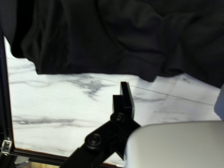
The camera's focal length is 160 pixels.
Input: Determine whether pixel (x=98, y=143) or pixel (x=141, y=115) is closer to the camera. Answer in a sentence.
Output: That's pixel (x=98, y=143).
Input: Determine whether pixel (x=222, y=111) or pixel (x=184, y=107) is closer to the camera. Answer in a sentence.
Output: That's pixel (x=222, y=111).
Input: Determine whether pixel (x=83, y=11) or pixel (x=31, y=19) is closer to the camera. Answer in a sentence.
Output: That's pixel (x=83, y=11).
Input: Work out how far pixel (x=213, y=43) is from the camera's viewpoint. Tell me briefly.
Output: Around 259 millimeters.
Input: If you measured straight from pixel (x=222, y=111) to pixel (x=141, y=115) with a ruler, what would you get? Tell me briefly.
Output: Somewhere around 229 millimeters.
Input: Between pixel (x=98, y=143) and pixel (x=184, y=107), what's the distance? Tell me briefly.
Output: About 309 millimeters apart.
